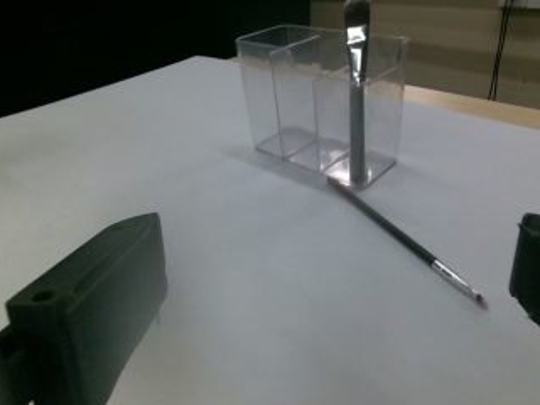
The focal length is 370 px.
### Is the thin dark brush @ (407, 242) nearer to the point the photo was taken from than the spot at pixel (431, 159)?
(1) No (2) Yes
(2) Yes

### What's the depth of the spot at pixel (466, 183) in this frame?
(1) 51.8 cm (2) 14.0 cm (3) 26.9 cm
(3) 26.9 cm

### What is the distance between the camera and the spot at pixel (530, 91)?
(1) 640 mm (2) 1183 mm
(2) 1183 mm

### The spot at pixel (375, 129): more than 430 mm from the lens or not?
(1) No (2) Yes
(1) No

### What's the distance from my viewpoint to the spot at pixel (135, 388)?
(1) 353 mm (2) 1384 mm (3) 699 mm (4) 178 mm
(4) 178 mm

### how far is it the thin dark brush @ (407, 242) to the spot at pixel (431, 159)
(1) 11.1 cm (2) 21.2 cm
(1) 11.1 cm

